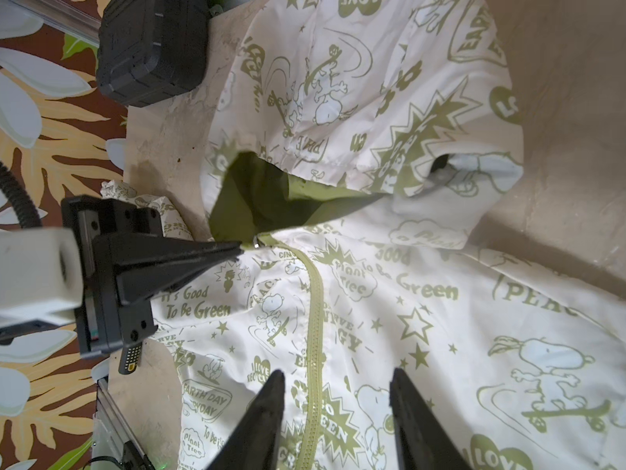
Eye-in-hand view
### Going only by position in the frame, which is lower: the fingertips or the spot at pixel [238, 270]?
The fingertips are lower in the frame.

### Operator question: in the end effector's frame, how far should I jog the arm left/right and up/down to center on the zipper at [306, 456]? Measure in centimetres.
Move the gripper 2.8 centimetres to the left and 20.2 centimetres down.

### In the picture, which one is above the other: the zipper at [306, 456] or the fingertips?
In the picture, the fingertips are above the zipper at [306, 456].

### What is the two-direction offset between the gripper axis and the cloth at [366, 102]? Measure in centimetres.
To line the gripper up with the cloth at [366, 102] in its own frame, it should move 2.1 centimetres to the right and 8.3 centimetres up.

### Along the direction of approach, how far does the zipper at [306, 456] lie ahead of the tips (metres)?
0.074 metres.

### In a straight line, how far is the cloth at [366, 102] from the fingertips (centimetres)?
That's about 17.0 centimetres.

